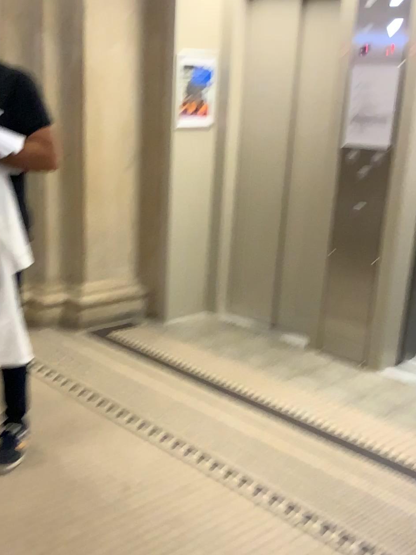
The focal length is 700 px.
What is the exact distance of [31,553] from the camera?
2.29 meters

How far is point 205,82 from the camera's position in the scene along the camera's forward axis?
14.9 ft

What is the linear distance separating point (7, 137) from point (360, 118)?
6.94 feet

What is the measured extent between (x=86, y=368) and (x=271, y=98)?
2058 mm

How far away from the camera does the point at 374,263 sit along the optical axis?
397cm

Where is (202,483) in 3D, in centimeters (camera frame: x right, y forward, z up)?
(-2, 280, -83)

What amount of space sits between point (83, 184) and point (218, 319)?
1330 millimetres

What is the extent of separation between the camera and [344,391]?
12.6ft

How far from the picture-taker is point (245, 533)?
2.49 metres

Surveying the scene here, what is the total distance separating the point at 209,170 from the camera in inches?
187

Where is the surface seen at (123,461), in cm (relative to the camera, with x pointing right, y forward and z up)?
(-36, 295, -78)

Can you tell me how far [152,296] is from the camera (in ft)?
16.0

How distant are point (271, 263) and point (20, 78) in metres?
2.47

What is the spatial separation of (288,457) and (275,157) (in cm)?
218

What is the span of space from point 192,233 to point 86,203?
750 mm

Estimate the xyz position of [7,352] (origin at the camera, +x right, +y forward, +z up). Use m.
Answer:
(-0.77, 2.68, -0.29)

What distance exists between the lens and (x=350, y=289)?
4.13m

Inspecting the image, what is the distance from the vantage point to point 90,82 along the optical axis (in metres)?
4.34
